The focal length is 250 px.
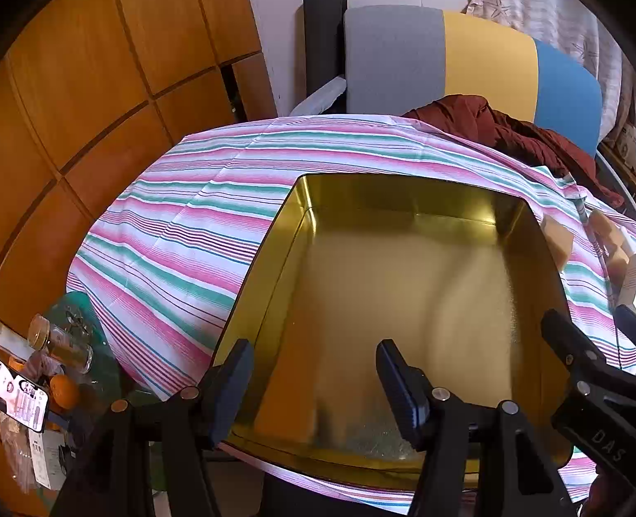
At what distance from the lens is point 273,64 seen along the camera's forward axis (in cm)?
105.9

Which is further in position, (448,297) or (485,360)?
(448,297)

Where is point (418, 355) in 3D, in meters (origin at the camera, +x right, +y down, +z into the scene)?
(0.085, 0.080, 0.188)

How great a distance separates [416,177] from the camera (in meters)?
0.251

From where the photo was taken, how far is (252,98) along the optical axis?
1.028 meters

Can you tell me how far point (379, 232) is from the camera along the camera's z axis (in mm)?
274

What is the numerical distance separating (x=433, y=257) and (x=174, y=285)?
0.294 metres

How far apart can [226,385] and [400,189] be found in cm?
25.8

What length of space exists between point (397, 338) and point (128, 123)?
2.762 feet

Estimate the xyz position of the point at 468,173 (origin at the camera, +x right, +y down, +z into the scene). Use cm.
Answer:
(22.9, -13.3, 32.1)

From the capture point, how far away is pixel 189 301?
0.826 ft

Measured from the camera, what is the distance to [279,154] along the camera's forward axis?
1.376 ft

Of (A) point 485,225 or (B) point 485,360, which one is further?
(A) point 485,225

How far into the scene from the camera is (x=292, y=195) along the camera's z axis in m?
0.265

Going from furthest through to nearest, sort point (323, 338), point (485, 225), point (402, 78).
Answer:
1. point (402, 78)
2. point (485, 225)
3. point (323, 338)

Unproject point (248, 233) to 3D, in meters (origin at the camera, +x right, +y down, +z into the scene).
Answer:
(-0.086, -0.031, 0.305)

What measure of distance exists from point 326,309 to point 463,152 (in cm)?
36.5

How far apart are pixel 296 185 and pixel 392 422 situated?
248 mm

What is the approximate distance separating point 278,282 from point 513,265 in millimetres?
261

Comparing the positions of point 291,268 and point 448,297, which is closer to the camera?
point 448,297

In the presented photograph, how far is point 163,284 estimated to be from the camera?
0.270 metres

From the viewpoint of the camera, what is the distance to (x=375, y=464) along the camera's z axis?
0.137 m

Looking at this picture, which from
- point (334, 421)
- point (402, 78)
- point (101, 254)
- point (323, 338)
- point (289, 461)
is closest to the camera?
point (289, 461)
